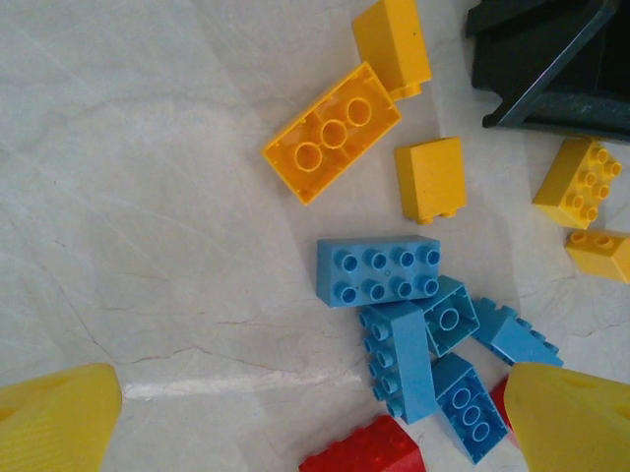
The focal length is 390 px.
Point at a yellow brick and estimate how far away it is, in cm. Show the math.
Position in the image: (429, 167)
Opposite edges: (427, 142), (437, 215)
Span in pixels = √((437 − 427)² + (215 − 142)²) = 74 px
Physical span ≈ 3.9 cm
Depth = focal length × physical span / span in pixels = 390 × 3.9 / 74 = 20.6 cm
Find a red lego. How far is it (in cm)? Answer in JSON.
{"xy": [377, 447], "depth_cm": 21.2}
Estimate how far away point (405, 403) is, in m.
0.201
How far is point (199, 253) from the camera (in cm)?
18.4
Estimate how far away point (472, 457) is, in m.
0.237
